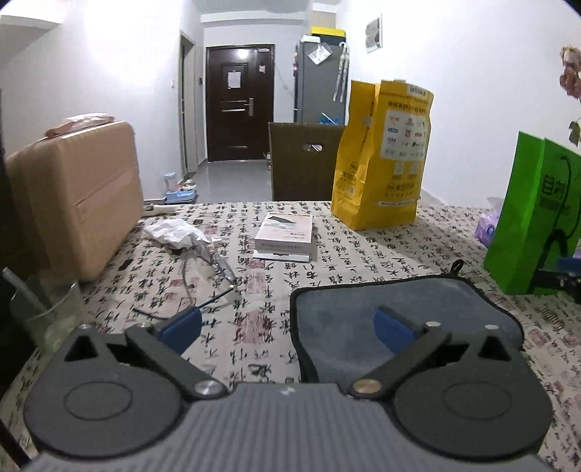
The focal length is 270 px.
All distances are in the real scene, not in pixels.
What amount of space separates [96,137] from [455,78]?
1.466 metres

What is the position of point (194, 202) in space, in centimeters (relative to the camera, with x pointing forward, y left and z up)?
(276.3, 101.0, 42.6)

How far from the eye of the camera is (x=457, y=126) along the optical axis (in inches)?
41.95

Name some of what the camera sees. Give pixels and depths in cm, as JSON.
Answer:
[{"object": "calligraphy-print desk", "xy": [327, 254], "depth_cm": 46.5}]

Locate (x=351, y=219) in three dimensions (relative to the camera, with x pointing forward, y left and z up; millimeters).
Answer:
(555, -130, 47)

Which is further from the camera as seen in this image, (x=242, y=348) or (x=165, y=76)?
(x=165, y=76)

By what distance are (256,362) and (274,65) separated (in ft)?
15.484

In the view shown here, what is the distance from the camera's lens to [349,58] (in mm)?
2470

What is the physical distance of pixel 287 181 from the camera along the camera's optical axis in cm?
122.3

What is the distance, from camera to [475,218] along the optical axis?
0.658 m

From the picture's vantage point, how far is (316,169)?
1.210m

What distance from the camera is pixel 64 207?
26.5 centimetres

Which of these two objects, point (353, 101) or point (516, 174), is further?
point (353, 101)

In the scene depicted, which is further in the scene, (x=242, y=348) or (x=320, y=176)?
(x=320, y=176)

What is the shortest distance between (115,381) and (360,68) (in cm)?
285.7

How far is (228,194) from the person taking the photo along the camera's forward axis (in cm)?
304.5

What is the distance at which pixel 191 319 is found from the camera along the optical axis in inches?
4.83

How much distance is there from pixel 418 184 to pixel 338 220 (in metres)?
0.199
